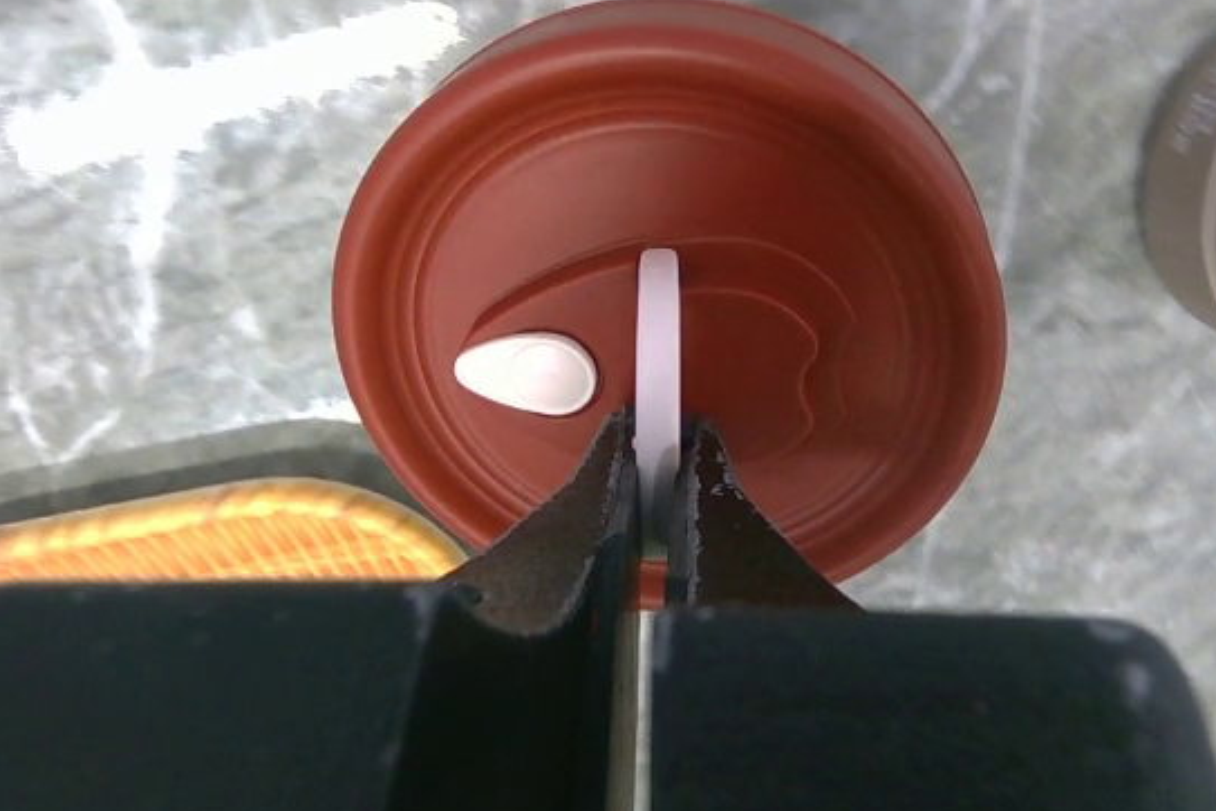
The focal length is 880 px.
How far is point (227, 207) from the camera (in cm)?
24.7
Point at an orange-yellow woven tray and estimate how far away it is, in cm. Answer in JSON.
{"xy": [256, 529], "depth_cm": 25.8}
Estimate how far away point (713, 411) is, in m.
0.149
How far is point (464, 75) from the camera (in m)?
0.126
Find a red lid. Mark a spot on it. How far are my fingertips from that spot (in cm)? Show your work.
Where the fingertips would meet: pixel (669, 432), depth ~ 14.9 cm
Red lid: pixel (704, 131), depth ~ 12.9 cm
Ahead = object depth - fingertip depth = 12.9 - 14.9 = -2.0 cm
Right of the fingertips ~ 0.6 cm
Down from the fingertips ~ -4.7 cm
Straight-line distance = sqrt(ahead**2 + right**2 + down**2) = sqrt((-2.0)**2 + 0.6**2 + (-4.7)**2) = 5.1 cm
